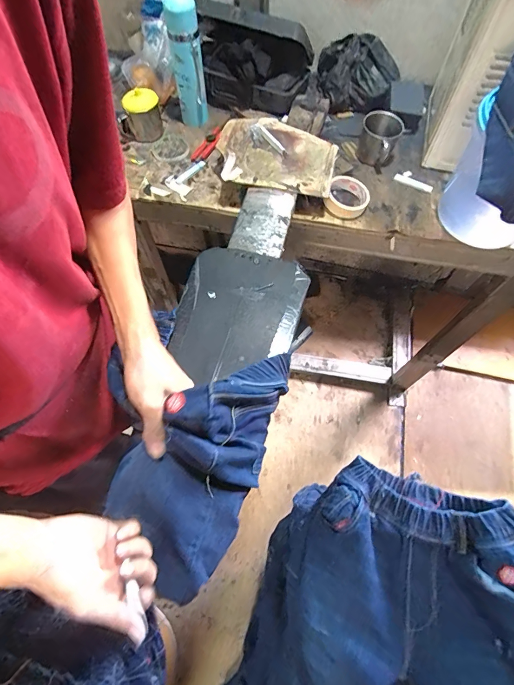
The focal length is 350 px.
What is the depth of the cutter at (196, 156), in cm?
78.5
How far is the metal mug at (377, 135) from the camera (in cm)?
75.9
